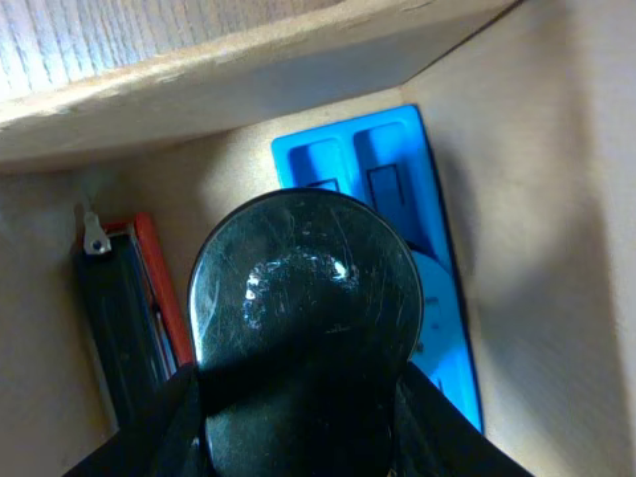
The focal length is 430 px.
(1) the depth at the surface at x=90, y=412? Answer in centimetres. Reply in plain English.
Solution: It's about 14.0 cm away.
(2) I'd like the distance from the camera to the surface at x=131, y=445. Answer in centimetres. Reply in plain English.
Solution: Somewhere near 5.9 cm.
(3) If you stretched a string from the surface at x=9, y=23 straight to the surface at x=90, y=412, how long would it be? Answer in centimetres. Reply in plain English.
Solution: I get 14.4 cm.
(4) Identify the one closer to the camera: the surface at x=158, y=107 or the surface at x=9, y=23. Reply in plain English.
Solution: Looks like the surface at x=158, y=107.
(5) how far between the surface at x=158, y=107 and the surface at x=196, y=272
Answer in centimetres. Reply in plain English.
Solution: About 3.6 cm, straight-line.
